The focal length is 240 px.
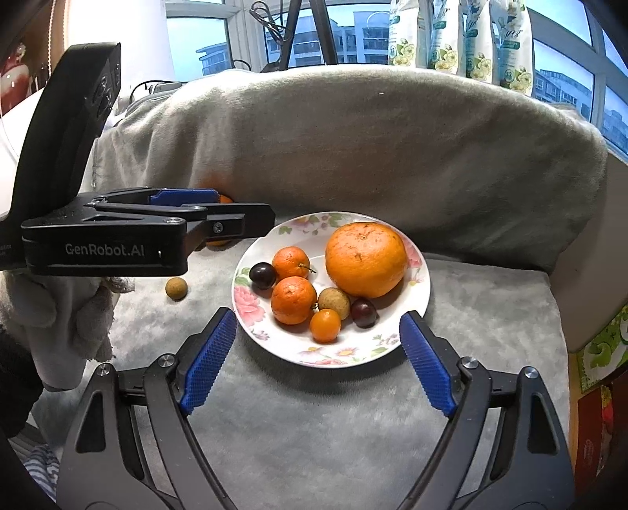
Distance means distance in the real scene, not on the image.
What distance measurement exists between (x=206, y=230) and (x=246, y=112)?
0.544 feet

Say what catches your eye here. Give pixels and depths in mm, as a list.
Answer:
- brownish longan (333, 302): 192 mm
- loose longan (176, 289): 232 mm
- floral plate (416, 298): 187 mm
- dark plum (262, 275): 210 mm
- big orange (365, 258): 184 mm
- tiny orange kumquat (325, 325): 174 mm

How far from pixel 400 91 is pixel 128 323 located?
0.372 m

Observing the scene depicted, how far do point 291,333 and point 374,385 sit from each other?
0.258 feet

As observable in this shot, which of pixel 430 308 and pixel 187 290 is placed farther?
pixel 187 290

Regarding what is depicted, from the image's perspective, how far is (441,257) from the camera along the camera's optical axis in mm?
253

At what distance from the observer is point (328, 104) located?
0.188 m

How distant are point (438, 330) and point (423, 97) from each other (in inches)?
7.87

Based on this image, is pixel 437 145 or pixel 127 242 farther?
pixel 437 145

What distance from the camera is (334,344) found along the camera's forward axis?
0.576ft

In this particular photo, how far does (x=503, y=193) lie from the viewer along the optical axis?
7.00 inches

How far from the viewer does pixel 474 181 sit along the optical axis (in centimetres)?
18.5

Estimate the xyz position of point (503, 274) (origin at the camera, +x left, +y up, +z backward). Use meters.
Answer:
(-0.213, -0.031, -0.213)

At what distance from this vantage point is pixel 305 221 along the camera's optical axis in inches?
10.81

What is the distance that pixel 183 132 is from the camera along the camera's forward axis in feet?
0.805

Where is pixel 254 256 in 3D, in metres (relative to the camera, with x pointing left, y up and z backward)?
(0.063, -0.009, -0.242)

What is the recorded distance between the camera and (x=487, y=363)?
0.150 metres

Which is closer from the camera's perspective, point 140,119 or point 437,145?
point 437,145
